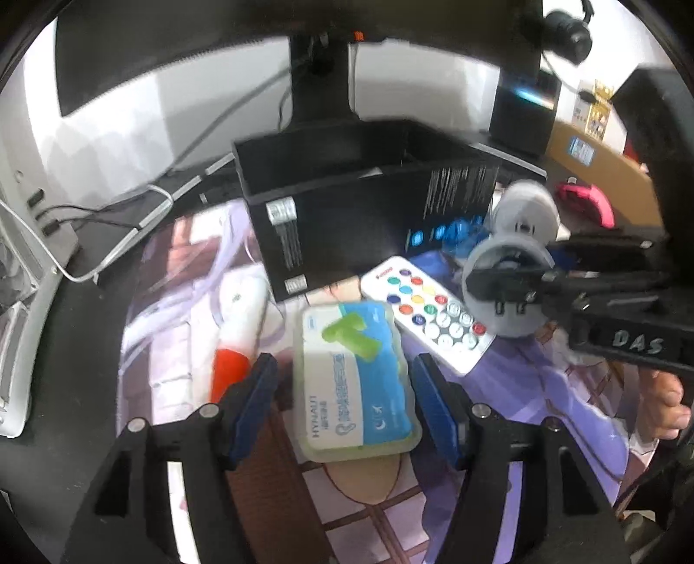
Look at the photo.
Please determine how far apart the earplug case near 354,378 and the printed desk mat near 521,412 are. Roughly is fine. ~10cm
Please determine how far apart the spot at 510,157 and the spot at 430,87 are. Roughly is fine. ~35cm
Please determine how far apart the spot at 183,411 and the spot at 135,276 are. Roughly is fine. ~14cm
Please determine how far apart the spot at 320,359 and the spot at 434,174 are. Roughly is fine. ~12cm
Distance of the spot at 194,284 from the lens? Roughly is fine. ~18cm
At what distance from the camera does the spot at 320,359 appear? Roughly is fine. ~11cm
